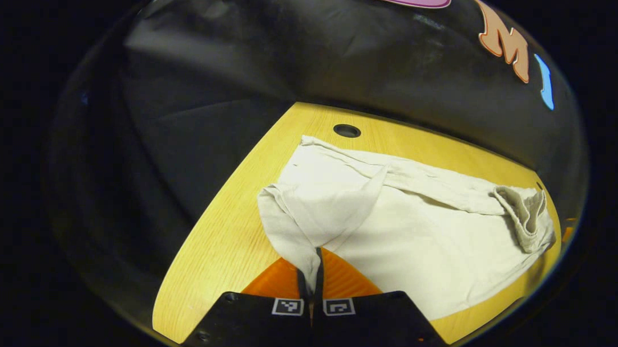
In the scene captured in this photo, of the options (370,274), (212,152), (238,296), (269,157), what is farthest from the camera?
(212,152)

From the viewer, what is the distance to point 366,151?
29.2cm

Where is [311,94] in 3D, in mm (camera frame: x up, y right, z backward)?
(209, 4, -391)

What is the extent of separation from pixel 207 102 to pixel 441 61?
1.814 ft

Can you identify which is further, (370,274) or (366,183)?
(366,183)

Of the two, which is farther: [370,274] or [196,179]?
[196,179]

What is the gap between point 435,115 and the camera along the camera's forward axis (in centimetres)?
37.2

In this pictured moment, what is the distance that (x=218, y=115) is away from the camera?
38.9 cm

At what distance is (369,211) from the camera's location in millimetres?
184

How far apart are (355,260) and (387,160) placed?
189mm

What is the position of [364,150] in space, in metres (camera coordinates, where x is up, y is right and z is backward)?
(0.045, 0.094, -0.298)

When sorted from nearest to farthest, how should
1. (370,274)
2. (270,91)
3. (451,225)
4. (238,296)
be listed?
(238,296) → (370,274) → (451,225) → (270,91)

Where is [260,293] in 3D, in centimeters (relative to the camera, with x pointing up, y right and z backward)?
(-7.2, -2.6, -7.5)

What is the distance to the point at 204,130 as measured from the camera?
0.400 metres

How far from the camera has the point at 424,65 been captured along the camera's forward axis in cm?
27.0

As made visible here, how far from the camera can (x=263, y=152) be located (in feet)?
0.856

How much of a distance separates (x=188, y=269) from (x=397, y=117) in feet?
1.696

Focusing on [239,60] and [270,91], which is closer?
[239,60]

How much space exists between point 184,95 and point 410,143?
0.527 m

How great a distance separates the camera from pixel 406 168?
0.831 feet

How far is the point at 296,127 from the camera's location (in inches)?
13.24

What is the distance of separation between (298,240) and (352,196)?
8.4 cm

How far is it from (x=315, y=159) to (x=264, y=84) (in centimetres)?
25.8
